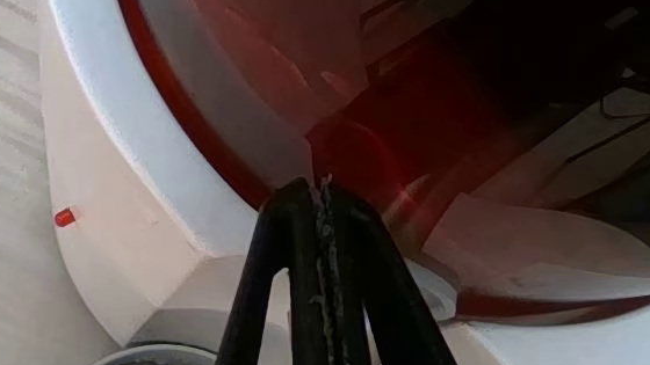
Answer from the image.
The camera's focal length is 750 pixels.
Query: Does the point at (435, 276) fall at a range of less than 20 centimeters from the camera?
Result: yes
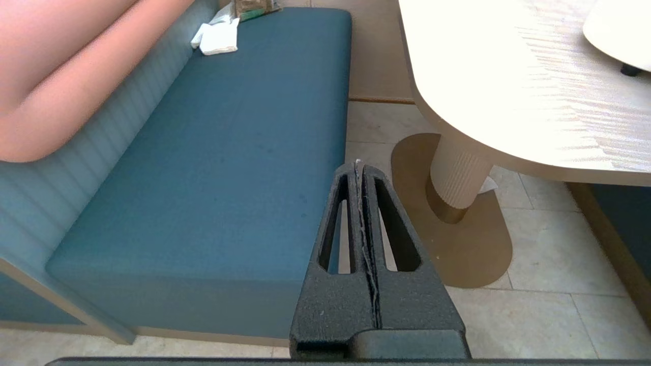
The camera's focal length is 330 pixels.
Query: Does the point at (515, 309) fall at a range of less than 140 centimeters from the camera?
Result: yes
